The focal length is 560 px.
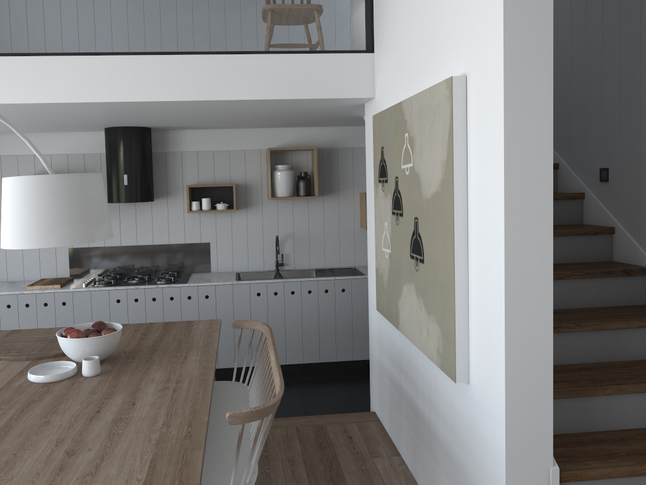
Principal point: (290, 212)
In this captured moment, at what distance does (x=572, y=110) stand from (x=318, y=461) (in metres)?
2.65

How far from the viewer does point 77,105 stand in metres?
3.59

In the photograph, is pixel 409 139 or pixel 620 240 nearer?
pixel 409 139

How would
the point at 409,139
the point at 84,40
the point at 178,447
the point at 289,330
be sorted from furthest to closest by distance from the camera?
the point at 289,330
the point at 84,40
the point at 409,139
the point at 178,447

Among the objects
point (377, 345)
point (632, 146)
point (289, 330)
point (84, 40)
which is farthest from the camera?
point (289, 330)

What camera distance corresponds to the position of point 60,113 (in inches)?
155

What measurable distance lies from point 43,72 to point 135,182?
1.67 metres

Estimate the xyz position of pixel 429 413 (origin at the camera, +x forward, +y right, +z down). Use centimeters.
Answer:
(274, 69, 99)

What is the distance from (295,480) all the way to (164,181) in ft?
10.5

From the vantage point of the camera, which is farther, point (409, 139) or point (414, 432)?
point (414, 432)

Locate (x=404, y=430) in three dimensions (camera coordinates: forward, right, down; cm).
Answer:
(319, 65, 124)

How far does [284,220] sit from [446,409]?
10.6ft

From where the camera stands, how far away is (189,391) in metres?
2.36

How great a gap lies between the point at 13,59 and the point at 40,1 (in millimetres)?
409

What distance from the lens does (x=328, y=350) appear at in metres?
5.05

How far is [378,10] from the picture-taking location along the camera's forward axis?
11.4 feet

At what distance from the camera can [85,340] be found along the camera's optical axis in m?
2.64

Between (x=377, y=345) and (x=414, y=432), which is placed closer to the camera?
(x=414, y=432)

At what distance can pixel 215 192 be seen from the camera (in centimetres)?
544

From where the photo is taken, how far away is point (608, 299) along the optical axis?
2.86m

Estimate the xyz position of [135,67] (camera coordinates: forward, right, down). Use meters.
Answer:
(3.47, -0.97, -0.90)

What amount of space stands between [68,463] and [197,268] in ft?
12.1

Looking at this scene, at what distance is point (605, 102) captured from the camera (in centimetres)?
320
